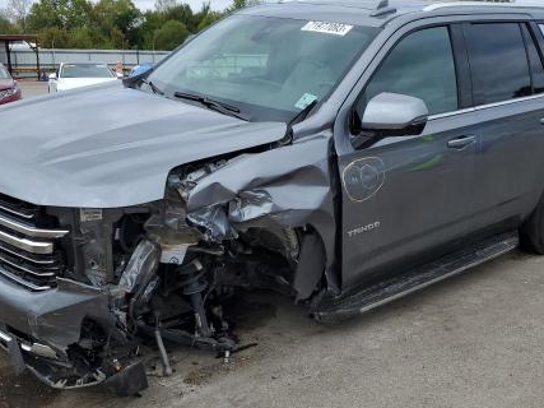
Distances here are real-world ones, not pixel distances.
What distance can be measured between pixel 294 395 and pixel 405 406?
568 millimetres

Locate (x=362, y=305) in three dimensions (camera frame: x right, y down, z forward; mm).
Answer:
(534, 598, 3725)

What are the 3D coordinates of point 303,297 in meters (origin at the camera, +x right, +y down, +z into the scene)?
(0.18, 0.52, 3.54)

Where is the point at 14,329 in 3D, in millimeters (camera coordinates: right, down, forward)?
(-1163, 567, 2872)

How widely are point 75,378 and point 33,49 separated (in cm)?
4423

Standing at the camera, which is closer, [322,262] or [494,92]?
[322,262]

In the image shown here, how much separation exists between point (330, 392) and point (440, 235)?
53.8 inches

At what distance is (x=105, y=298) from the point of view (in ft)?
9.11

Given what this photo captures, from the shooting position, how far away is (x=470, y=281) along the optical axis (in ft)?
15.9

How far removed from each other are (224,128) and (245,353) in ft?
4.39

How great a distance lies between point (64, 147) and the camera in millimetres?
3042

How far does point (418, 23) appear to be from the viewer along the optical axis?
153 inches

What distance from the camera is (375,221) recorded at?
358cm

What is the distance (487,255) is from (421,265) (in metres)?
0.66

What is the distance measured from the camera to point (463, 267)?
4.35 metres

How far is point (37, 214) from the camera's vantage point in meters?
2.75

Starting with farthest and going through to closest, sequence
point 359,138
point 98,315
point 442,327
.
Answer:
point 442,327 > point 359,138 > point 98,315

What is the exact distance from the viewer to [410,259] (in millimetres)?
4024

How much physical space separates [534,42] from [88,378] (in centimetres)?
398

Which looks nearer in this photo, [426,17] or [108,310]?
[108,310]

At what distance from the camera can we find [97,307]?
2.77 meters

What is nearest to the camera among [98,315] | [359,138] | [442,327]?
[98,315]

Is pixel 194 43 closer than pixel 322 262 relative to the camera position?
No
